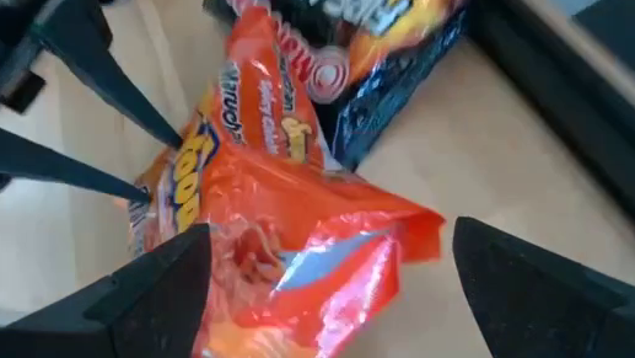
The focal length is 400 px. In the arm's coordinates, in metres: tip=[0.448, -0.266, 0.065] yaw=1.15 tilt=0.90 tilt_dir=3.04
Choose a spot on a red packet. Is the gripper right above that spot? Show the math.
Red packet: pixel (268, 228)
Going straight down, the gripper lands at: (342, 260)
Gap right in the picture ≈ -0.022 m
Gap up in the picture ≈ 0.011 m
Picture right, in the arm's axes = (cos(yaw), sin(yaw)) = (cos(1.15), sin(1.15)) = (0.408, 0.913)
Picture up, in the arm's axes = (-sin(yaw), cos(yaw)) = (-0.913, 0.408)
Move = gap right × picture right + gap up × picture up = -0.022 × (0.408, 0.913) + 0.011 × (-0.913, 0.408) = (-0.019, -0.016) m
Target = tip + move = (0.448, -0.266) + (-0.019, -0.016) = (0.429, -0.282) m
Distance to move = √((-0.019)² + (-0.016)²) = 0.025 m
Lined up (within 0.02 m)? 0.025 ≥ 0.02, so no
